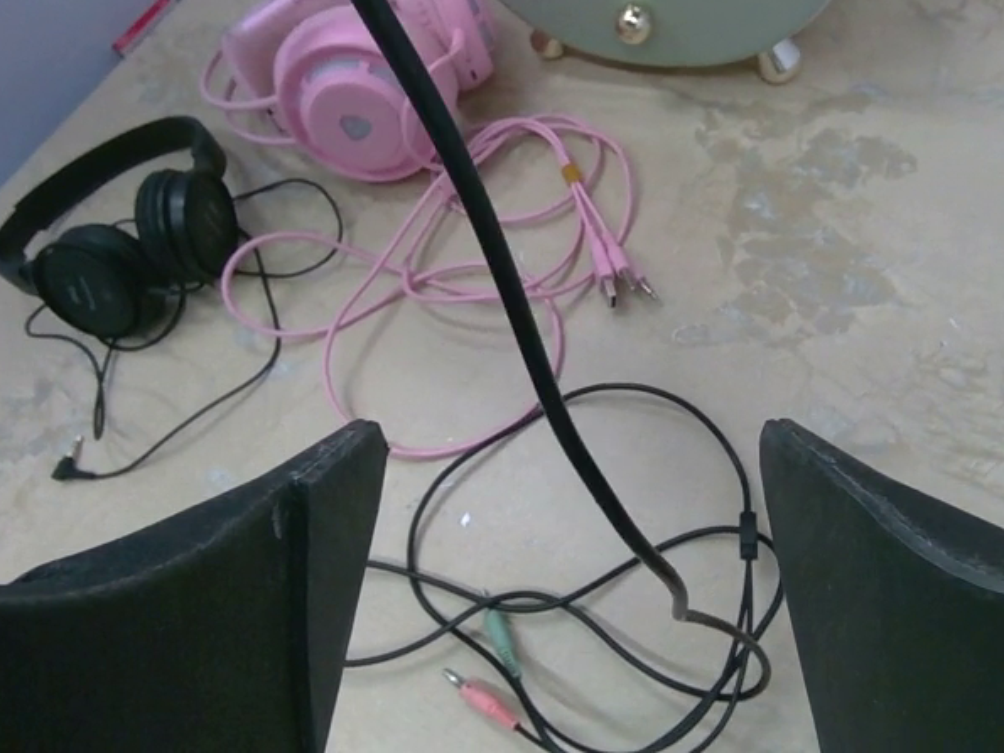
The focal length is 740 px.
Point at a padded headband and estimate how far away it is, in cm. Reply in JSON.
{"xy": [169, 135], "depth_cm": 52.3}
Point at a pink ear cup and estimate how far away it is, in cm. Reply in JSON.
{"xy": [348, 119], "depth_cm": 41.8}
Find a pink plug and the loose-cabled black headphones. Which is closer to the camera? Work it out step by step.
Pink plug: at (483, 701), depth ≈ 32.7 cm
Loose-cabled black headphones: at (105, 276), depth ≈ 42.2 cm
Compare the depths: 32.7 < 42.2
Answer: pink plug
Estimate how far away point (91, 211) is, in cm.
52.4
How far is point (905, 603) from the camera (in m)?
0.08
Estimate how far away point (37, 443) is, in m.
0.44
